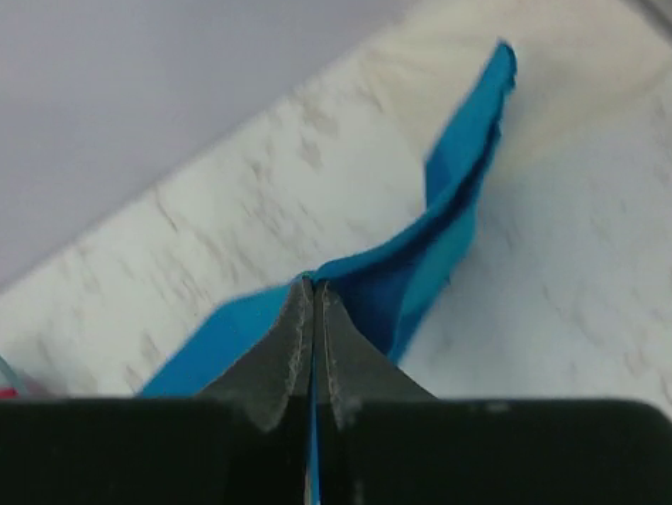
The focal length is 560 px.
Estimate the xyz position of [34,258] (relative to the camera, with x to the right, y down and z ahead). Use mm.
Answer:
(-491, 10, 887)

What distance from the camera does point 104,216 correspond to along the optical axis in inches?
33.34

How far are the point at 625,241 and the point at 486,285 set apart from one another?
123mm

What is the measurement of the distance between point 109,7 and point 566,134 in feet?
1.602

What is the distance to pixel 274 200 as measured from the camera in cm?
69.2

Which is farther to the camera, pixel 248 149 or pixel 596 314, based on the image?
pixel 248 149

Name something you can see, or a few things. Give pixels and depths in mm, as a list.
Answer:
- cream t-shirt (552,47): 544 mm

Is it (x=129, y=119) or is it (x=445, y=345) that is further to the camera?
(x=129, y=119)

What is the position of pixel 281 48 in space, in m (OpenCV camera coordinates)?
(-0.068, -0.254, 0.677)

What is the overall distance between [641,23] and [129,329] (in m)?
0.689

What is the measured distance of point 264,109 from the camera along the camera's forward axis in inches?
29.65

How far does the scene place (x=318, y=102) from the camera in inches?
27.99

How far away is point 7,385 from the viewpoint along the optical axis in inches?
28.84

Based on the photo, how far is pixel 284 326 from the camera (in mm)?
112

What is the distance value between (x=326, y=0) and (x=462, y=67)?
0.599 ft

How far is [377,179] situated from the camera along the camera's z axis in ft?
2.052

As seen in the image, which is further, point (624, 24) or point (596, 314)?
point (624, 24)

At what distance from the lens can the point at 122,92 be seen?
26.17 inches
